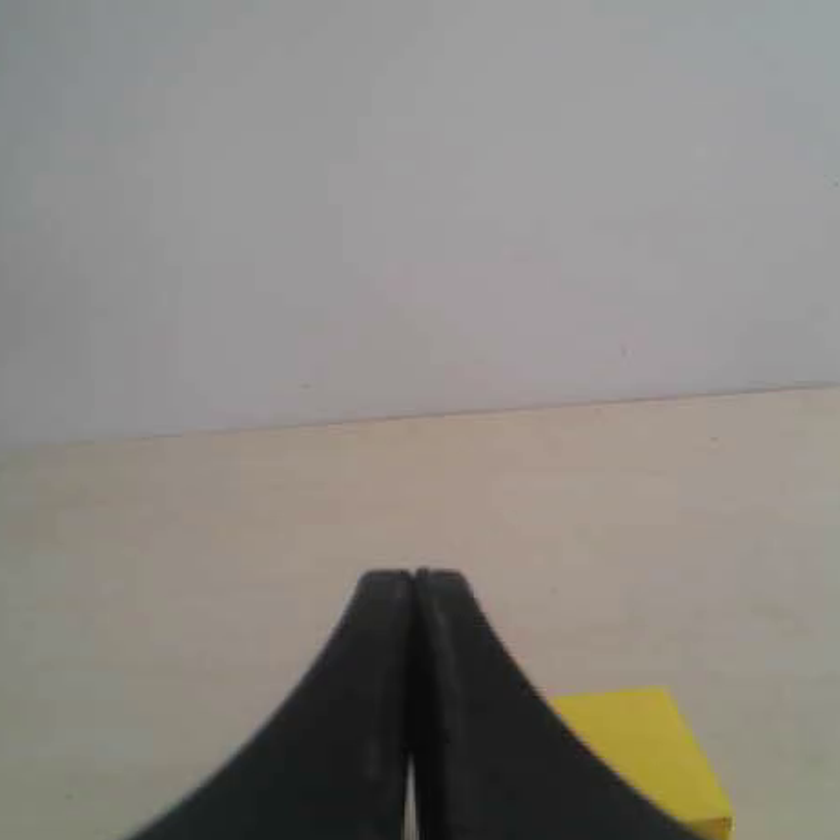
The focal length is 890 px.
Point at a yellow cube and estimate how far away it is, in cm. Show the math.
Pixel: (655, 758)
Opposite edges: (601, 693), (733, 825)
Size in pixels = √((733 - 601)² + (825 - 693)²) = 187 px
Actual size ≈ 6.3 cm
Depth = focal length · actual size / size in pixels = 890 · 6.3 / 187 = 30.0 cm
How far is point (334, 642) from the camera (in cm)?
9.5
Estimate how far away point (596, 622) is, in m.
0.461
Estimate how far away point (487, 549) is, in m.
0.530
